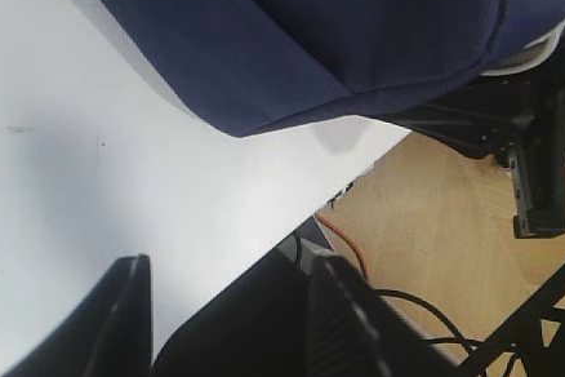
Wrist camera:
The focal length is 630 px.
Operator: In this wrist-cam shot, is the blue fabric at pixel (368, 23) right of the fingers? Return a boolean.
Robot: True
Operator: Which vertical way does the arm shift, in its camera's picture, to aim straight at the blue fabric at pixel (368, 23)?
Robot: In the picture, up.
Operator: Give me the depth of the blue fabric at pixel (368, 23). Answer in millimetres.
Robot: About 203 mm from the camera.
